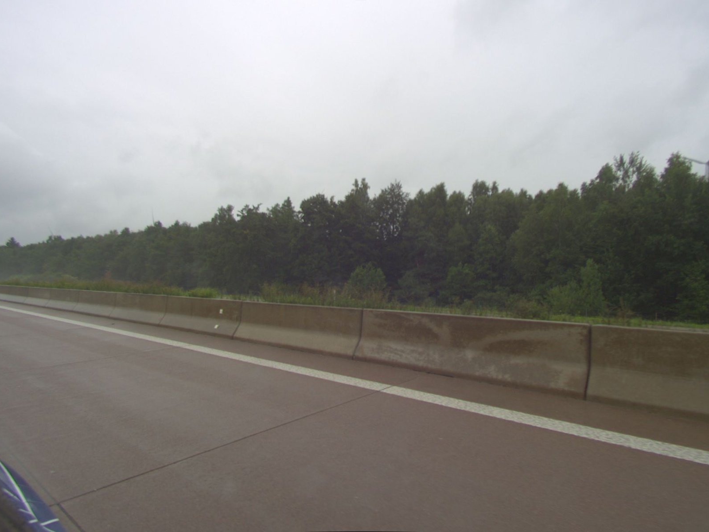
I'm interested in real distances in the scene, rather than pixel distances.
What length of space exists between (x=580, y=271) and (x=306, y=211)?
4390 cm

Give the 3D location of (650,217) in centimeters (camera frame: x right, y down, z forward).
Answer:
(3035, -481, 4459)

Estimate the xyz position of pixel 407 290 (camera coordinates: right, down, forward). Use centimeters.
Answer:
(756, 334, 6231)

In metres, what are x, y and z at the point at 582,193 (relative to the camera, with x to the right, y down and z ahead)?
(31.60, -9.69, 60.38)

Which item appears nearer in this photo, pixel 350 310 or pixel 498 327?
pixel 498 327

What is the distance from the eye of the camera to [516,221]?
71.6 m

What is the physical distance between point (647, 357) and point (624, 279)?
47668mm

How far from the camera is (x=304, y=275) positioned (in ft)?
249

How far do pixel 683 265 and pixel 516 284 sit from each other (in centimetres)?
2165

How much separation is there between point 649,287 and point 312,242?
4819cm

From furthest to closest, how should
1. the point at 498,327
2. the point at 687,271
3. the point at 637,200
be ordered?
the point at 637,200
the point at 687,271
the point at 498,327

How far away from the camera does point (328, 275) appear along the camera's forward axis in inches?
2936

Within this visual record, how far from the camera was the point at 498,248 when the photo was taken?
65.5 meters

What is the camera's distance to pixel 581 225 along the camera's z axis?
51520mm

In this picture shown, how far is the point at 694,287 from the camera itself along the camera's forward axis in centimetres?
4015

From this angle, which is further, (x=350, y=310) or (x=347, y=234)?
(x=347, y=234)

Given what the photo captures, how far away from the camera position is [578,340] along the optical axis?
5122mm

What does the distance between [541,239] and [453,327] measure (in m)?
55.9

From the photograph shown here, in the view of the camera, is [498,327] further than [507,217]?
No

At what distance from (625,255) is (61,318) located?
50.1 m

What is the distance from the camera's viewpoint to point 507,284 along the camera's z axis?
63837 millimetres

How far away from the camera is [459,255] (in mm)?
69642

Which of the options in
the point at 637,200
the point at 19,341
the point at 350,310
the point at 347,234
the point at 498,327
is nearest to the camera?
the point at 498,327
